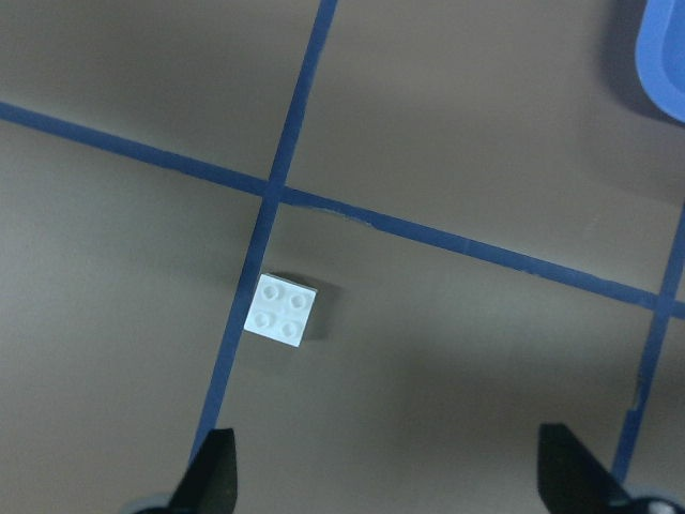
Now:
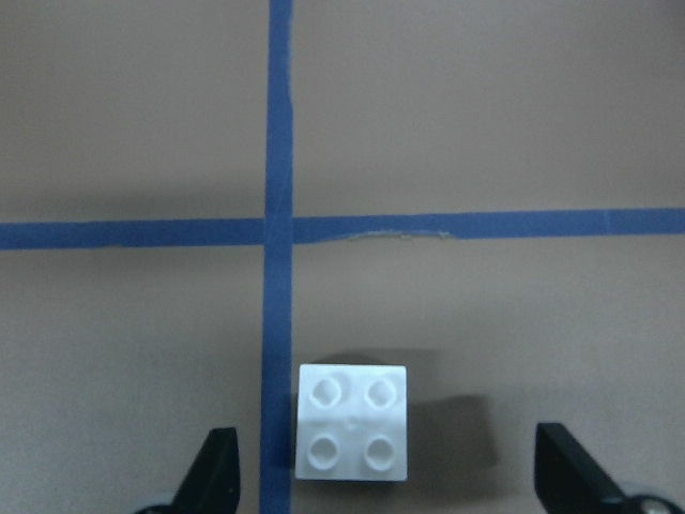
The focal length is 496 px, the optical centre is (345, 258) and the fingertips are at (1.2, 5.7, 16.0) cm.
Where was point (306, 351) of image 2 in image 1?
[270, 265]
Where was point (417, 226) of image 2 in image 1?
[354, 214]
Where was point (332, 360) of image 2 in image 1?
[282, 275]
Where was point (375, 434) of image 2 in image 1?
[289, 321]
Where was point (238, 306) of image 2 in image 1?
[239, 227]
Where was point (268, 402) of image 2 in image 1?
[241, 286]
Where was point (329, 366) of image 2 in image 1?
[276, 279]
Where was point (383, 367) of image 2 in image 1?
[304, 289]
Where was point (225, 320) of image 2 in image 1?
[229, 233]
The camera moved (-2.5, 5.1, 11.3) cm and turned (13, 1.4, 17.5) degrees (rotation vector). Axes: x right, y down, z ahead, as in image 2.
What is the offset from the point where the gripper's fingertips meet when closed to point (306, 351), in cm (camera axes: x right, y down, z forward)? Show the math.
Match in image 1: (270, 265)
Lens distortion: small
Corrected for the turn = (270, 265) rotated by (-13, -1.4, -17.5) degrees = (278, 404)
Parallax in y = 404 - 351 = 53 px
Pixels from centre = 404 - 258 = 146 px
Depth = (focal length · move down - pixels from centre · move ahead) / parallax = (496 · 5.1 - 146 · 11.3) / 53 = (2529.6 - 1649.8) / 53 = 879.8 / 53 = 16.6 cm
Right of the camera = (x - centre x) · depth / focal length = (306 - 345) · 16.6 / 496 = -1.3 cm
Down from the camera = (y - centre y) · depth / focal length = (351 - 258) · 16.6 / 496 = 3.1 cm
From the fingertips = (right, down, depth) - fingertips = (-1.3, 3.1, 16.6) - (1.2, 5.7, 16.0) = (-2.5, -2.6, 0.6) cm
Would the fingertips close on that exact spot? no
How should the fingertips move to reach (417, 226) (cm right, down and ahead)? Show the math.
Match in image 1: (354, 214)
Lens distortion: small
Corrected for the turn = (354, 214) rotated by (-13, -1.4, -17.5) degrees = (346, 327)
Parallax in y = 327 - 226 = 101 px
Pixels from centre = 327 - 258 = 69 px
Depth = (focal length · move down - pixels from centre · move ahead) / parallax = (496 · 5.1 - 69 · 11.3) / 101 = (2529.6 - 779.7) / 101 = 1749.9 / 101 = 17.3 cm
Right of the camera = (x - centre x) · depth / focal length = (417 - 345) · 17.3 / 496 = 2.5 cm
Down from the camera = (y - centre y) · depth / focal length = (226 - 258) · 17.3 / 496 = -1.1 cm
From the fingertips = (right, down, depth) - fingertips = (2.5, -1.1, 17.3) - (1.2, 5.7, 16.0) = (1.3, -6.8, 1.3) cm
Would the fingertips close on that exact spot? no
